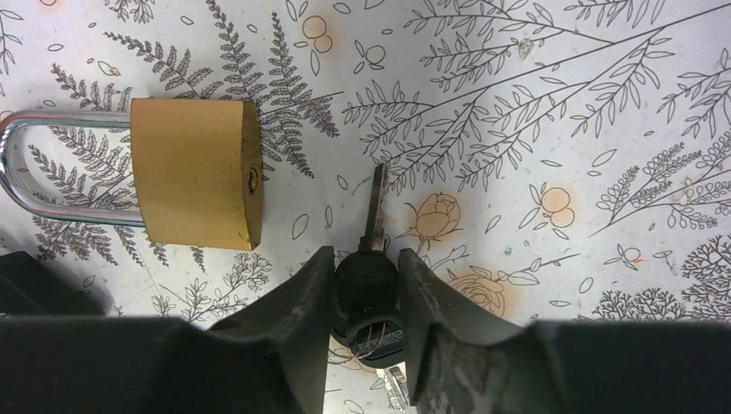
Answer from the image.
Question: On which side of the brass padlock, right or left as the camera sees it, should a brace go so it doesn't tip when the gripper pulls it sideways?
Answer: right

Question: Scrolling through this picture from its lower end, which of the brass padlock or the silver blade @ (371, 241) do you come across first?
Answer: the silver blade

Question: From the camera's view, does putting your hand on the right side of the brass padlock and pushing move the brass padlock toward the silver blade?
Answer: no

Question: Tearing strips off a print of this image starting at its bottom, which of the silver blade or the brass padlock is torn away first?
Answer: the silver blade

